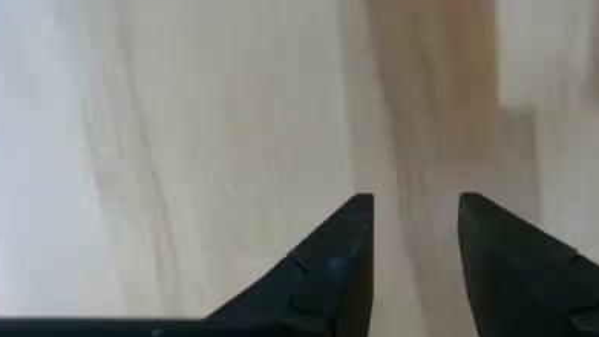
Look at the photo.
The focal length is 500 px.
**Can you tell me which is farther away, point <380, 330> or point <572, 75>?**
point <380, 330>

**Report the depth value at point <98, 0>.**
~157 mm

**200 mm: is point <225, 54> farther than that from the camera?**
no

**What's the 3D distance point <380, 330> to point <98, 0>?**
~139 mm

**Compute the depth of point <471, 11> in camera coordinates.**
~129 mm

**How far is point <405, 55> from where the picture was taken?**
~138 mm

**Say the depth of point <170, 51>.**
~157 mm

